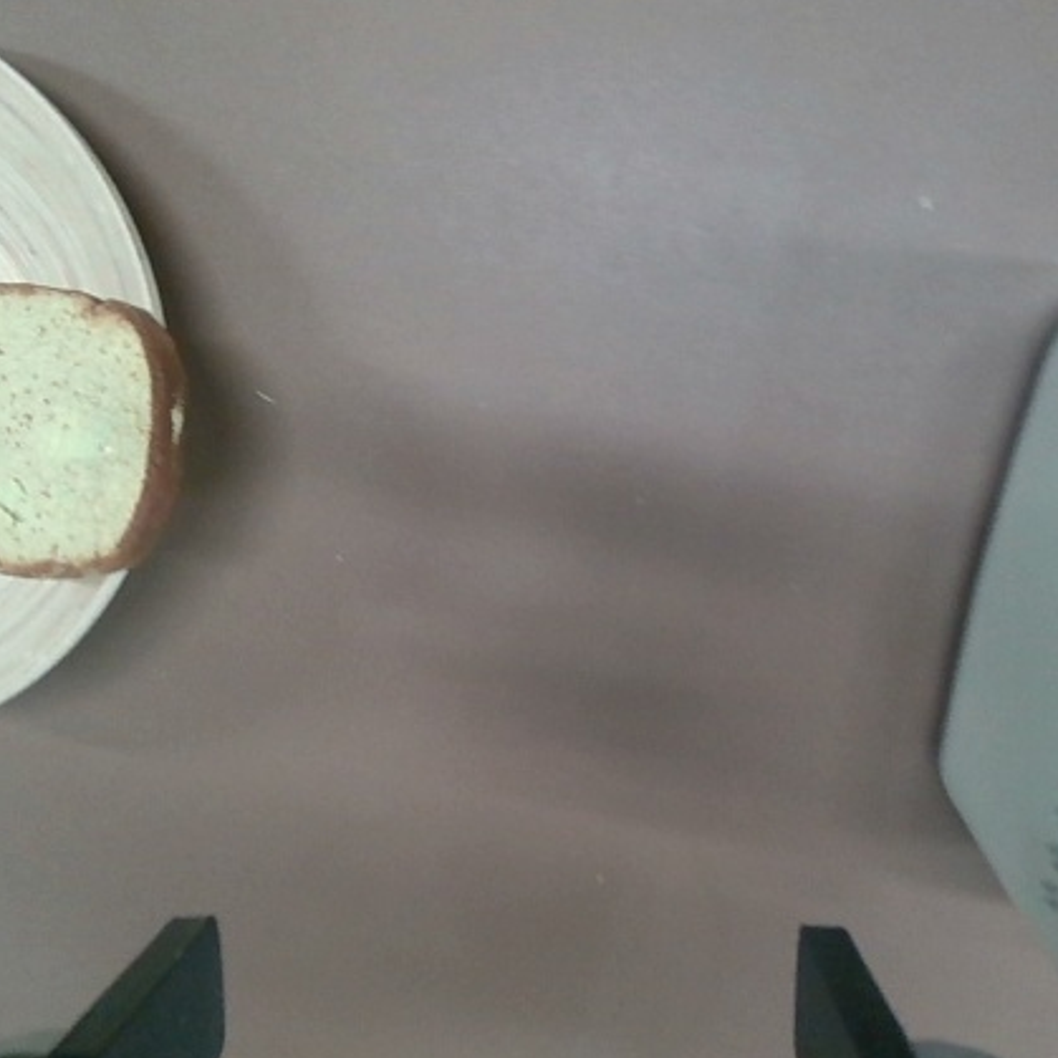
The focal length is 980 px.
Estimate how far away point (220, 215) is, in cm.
41.8
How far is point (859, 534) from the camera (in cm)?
43.2
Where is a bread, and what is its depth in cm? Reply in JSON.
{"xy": [29, 460], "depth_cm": 39.8}
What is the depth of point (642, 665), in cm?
45.5
